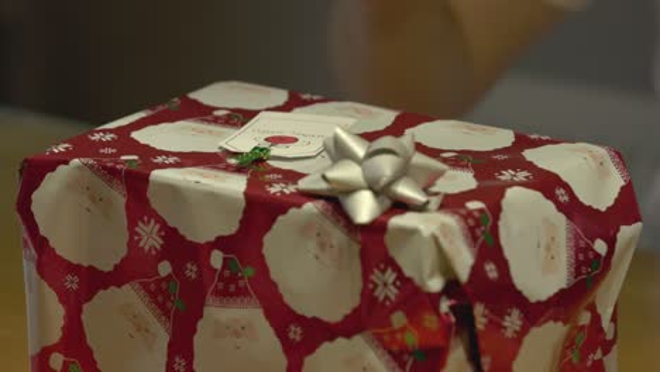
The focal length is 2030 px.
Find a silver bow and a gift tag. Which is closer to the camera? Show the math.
Silver bow: pixel (374, 175), depth ≈ 102.3 cm
Gift tag: pixel (285, 134), depth ≈ 113.9 cm
Compare the depths: 102.3 < 113.9
Closer to the camera: silver bow
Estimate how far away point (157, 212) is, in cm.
108.0
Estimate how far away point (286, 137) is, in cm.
113.4
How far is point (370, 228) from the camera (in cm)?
101.6
